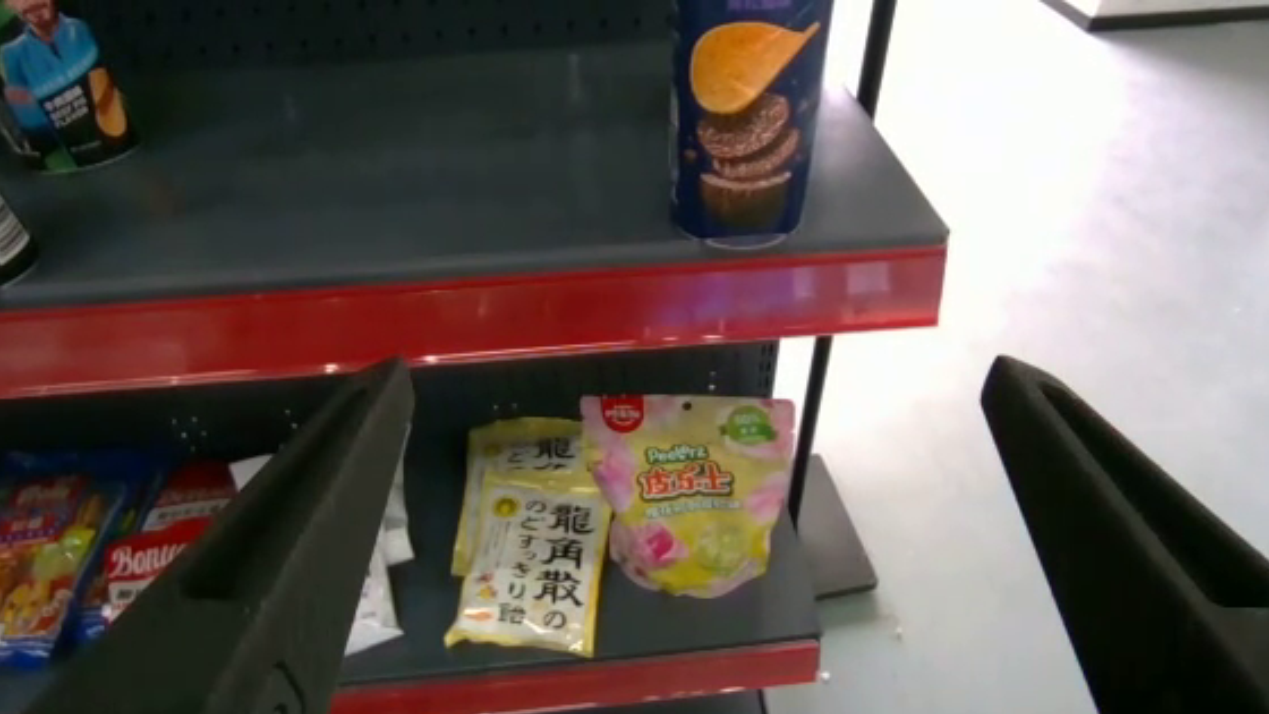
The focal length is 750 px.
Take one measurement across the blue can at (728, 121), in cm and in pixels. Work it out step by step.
Real size ≈ 6.2 cm
Edges: (671, 120), (813, 124)
Apparent size = √((813 - 671)² + (124 - 120)²) = 142 px
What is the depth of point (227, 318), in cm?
34.8
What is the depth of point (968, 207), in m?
2.149
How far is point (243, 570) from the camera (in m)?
0.084
